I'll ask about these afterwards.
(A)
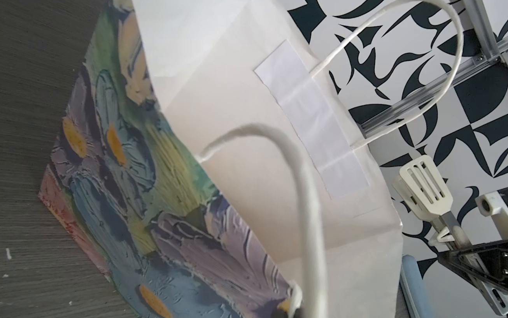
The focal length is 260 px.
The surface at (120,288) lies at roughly 11.3 inches from the camera.
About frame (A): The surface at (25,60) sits 13.8 inches from the camera.
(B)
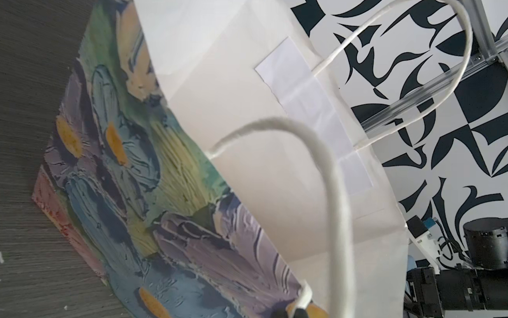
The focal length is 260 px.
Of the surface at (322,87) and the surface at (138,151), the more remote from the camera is the surface at (322,87).
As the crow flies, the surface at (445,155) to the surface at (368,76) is 13.4 inches.
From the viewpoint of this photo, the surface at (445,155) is 30.0 inches away.
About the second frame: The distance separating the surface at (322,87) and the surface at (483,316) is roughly 34.4 inches.
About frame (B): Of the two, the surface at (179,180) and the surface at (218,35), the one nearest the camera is the surface at (179,180).
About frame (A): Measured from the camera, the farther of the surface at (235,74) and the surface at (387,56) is the surface at (387,56).
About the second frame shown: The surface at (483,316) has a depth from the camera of 25.3 inches.
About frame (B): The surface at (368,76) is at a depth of 30.0 inches.
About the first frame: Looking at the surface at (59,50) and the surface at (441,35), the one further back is the surface at (441,35).
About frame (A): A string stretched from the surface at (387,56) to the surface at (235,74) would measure 25.0 inches.
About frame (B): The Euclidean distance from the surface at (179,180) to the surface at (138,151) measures 1.0 inches.
